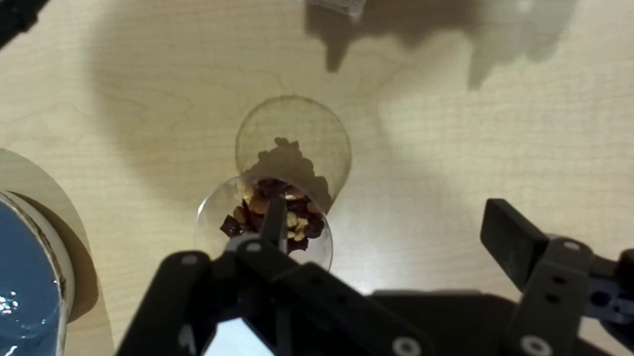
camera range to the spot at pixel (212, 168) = 0.293 metres
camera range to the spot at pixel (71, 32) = 0.290 metres
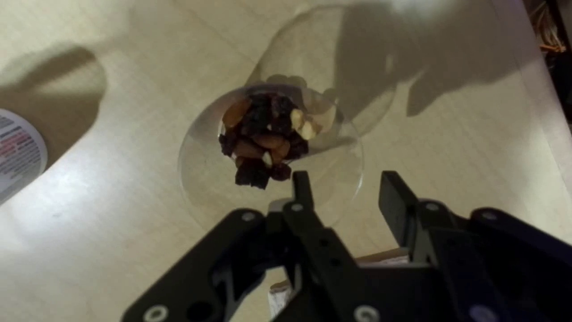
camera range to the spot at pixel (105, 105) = 0.200 metres
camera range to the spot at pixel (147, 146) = 0.212 metres
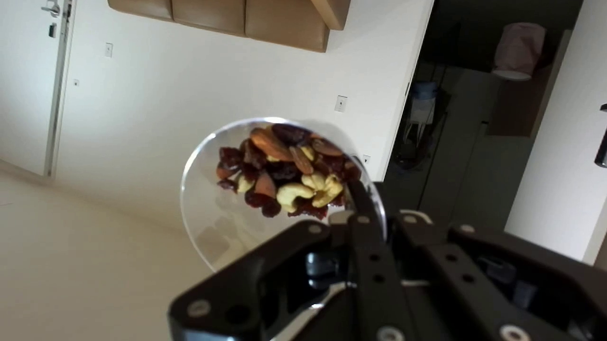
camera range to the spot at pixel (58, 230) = 2.045 metres
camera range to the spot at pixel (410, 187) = 4.347 metres
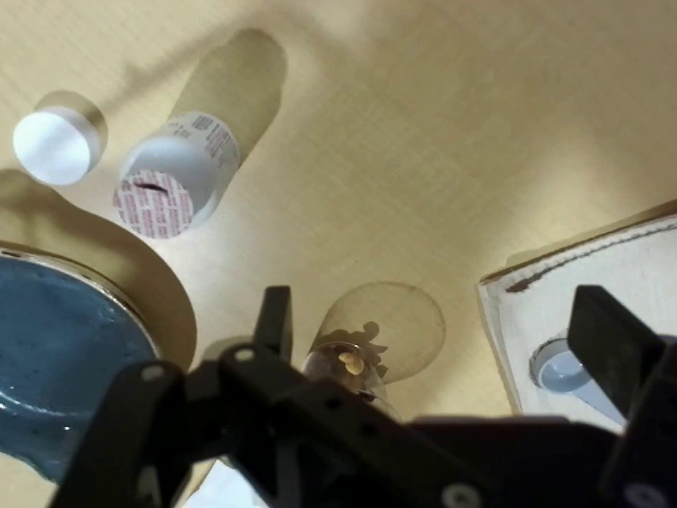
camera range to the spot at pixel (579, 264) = 0.338 metres
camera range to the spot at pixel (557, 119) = 0.311 metres
